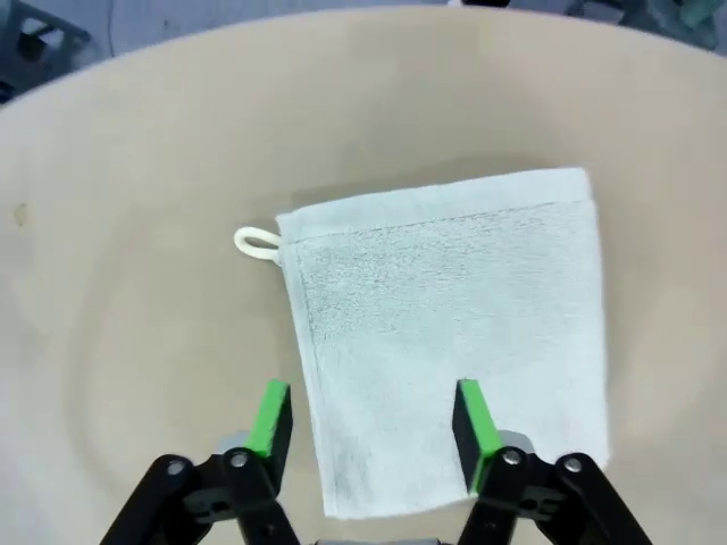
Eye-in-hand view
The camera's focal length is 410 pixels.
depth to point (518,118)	21.7 centimeters.
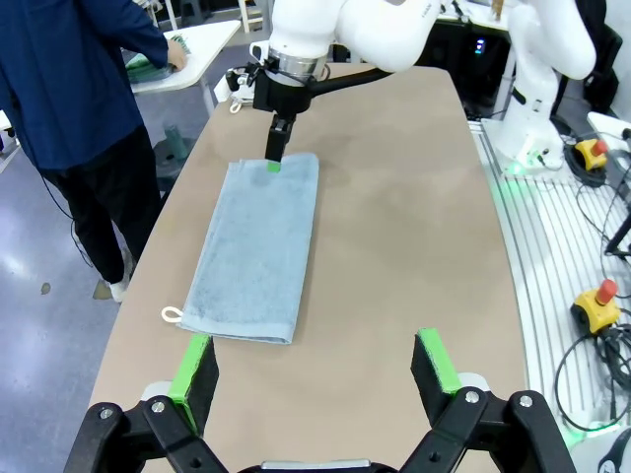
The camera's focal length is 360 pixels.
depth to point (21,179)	220.9 centimeters.
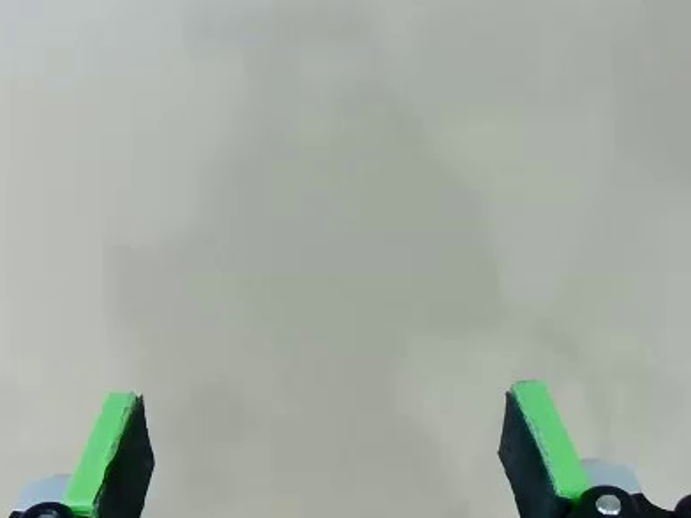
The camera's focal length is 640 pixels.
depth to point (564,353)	24.5 centimeters.
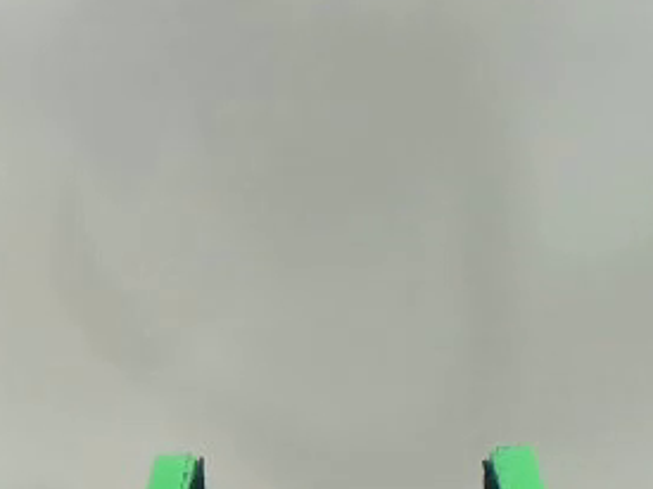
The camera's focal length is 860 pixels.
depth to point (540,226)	39.5 centimeters.
